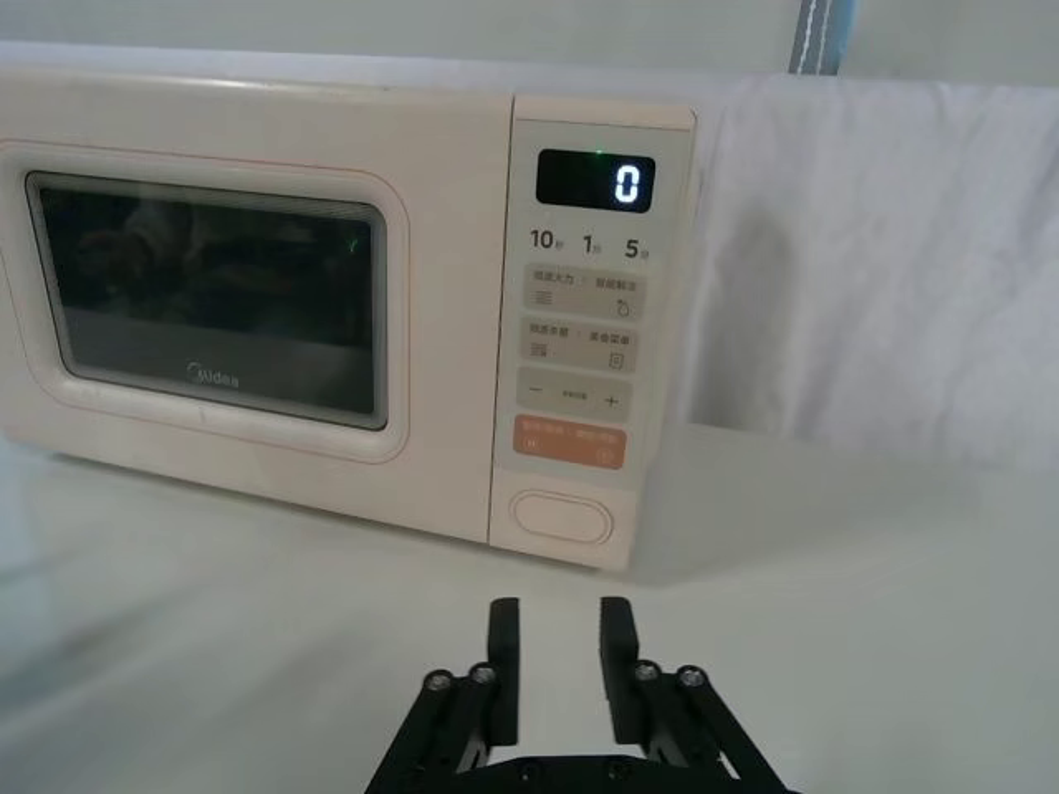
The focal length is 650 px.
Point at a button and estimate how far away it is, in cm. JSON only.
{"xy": [563, 510], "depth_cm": 35.6}
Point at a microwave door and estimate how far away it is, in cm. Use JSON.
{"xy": [199, 315], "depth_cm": 37.3}
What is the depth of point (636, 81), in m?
0.602
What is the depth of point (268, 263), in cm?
35.0
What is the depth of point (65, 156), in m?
0.346
